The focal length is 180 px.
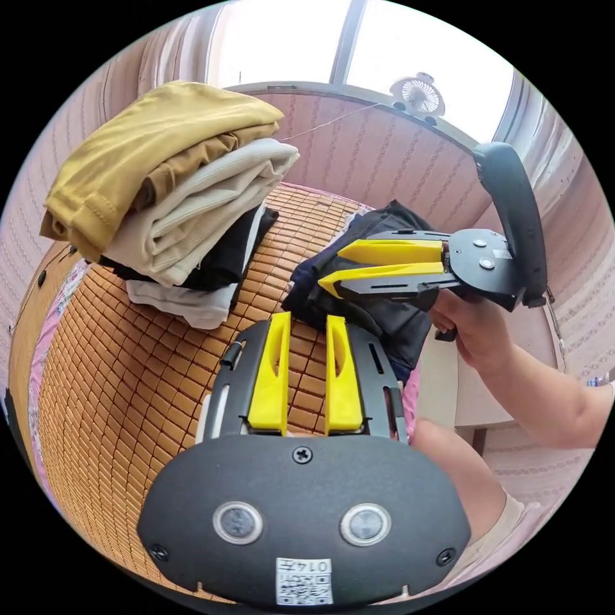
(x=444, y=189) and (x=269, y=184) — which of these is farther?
(x=444, y=189)

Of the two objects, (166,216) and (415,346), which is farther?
(415,346)

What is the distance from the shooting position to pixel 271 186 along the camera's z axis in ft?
0.755

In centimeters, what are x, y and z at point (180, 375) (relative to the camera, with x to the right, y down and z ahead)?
(-19.2, 9.1, 22.0)

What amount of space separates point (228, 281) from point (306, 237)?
234mm

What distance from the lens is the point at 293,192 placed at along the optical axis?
49.3cm

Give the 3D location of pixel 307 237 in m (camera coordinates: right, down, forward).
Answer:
(-0.005, -0.173, 0.389)

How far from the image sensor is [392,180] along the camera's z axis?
809 millimetres

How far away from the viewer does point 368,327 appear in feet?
0.781

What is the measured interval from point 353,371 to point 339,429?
0.092 feet

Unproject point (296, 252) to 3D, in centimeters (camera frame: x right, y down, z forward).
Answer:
(-2.7, -12.8, 36.1)

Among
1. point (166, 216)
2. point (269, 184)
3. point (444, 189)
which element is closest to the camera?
point (166, 216)

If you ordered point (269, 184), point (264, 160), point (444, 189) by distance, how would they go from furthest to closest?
point (444, 189) > point (269, 184) > point (264, 160)

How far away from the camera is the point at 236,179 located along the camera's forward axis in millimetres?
143

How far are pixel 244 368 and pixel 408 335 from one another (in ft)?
0.843

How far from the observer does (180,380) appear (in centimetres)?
21.5

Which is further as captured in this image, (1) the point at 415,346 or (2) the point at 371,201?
(2) the point at 371,201

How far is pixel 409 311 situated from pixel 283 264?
240 millimetres

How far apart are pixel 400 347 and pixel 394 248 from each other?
0.158m

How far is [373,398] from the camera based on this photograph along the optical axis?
68mm

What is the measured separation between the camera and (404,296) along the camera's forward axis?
0.122 m

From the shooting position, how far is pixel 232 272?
0.639ft

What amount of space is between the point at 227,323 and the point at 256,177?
21.4cm
